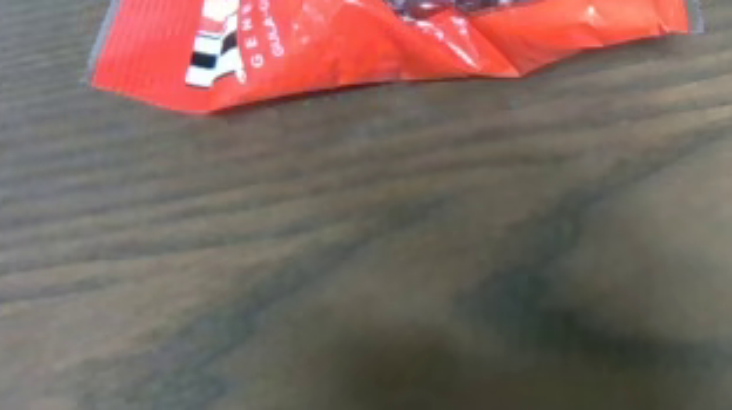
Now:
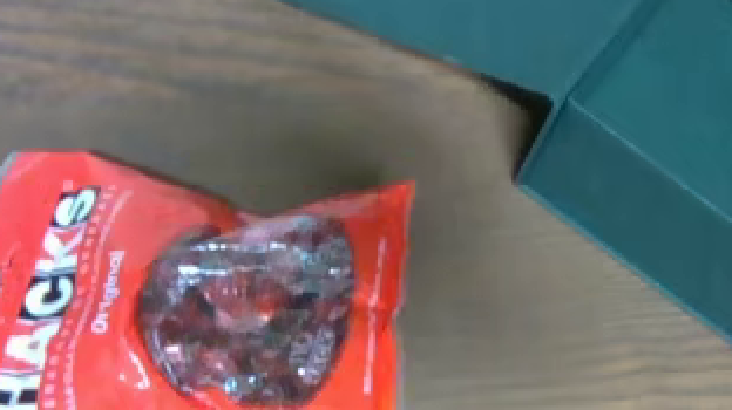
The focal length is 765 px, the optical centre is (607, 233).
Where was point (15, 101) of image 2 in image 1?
out of view
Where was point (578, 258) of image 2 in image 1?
out of view
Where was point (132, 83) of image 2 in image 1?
out of view
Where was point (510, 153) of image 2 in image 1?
out of view
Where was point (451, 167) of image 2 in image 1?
out of view
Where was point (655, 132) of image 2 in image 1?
out of view
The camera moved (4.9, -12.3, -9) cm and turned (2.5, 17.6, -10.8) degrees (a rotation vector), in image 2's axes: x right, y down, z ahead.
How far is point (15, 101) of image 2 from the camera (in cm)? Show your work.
Same point in image 1: out of view, so can't triangulate
Estimated depth ≈ 31.1 cm
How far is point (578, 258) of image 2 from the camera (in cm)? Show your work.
Same point in image 1: out of view, so can't triangulate
Estimated depth ≈ 37.9 cm
